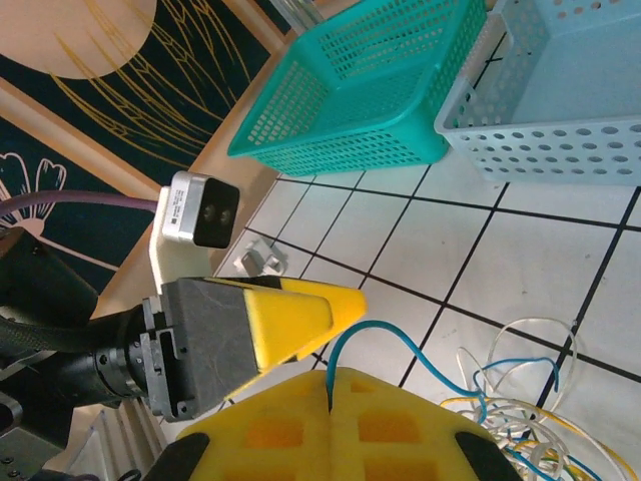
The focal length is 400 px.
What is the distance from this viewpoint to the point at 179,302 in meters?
0.176

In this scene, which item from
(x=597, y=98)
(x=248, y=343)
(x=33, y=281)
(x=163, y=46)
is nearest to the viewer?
(x=248, y=343)

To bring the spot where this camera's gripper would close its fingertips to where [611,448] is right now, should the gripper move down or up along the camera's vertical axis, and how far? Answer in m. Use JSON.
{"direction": "down", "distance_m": 0.082}

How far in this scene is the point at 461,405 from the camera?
0.292m

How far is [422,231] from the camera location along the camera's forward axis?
40.3cm

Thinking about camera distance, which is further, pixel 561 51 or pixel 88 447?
pixel 88 447

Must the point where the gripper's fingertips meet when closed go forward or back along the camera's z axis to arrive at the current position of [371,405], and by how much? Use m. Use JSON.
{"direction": "back", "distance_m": 0.021}

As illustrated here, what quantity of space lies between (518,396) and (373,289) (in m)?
0.171

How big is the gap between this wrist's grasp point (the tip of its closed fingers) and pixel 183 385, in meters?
0.113

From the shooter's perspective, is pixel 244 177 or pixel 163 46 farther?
pixel 244 177

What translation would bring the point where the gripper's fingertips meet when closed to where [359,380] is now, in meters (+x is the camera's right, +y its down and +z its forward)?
(0.006, -0.006, -0.010)

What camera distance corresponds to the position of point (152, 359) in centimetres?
18.5

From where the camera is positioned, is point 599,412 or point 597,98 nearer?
point 599,412

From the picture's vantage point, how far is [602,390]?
9.49 inches

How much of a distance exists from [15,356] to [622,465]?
0.336 meters

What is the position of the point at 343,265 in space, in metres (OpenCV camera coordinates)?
(0.026, 0.023, 0.457)

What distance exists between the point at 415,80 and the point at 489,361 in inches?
16.02

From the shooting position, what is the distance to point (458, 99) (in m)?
0.346

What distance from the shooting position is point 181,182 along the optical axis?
229 millimetres

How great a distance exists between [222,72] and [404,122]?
43.2 centimetres

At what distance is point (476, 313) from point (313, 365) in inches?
6.80

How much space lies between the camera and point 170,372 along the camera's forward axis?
18.0 centimetres

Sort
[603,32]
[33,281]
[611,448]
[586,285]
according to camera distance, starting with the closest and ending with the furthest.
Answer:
[33,281]
[611,448]
[586,285]
[603,32]

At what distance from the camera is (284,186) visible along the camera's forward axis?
0.647 metres

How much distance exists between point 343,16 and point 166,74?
0.288 meters

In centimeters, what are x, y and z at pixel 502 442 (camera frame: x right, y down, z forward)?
(11.8, 12.8, 25.4)

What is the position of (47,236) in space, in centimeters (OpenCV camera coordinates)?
(-39.9, -1.1, 57.4)
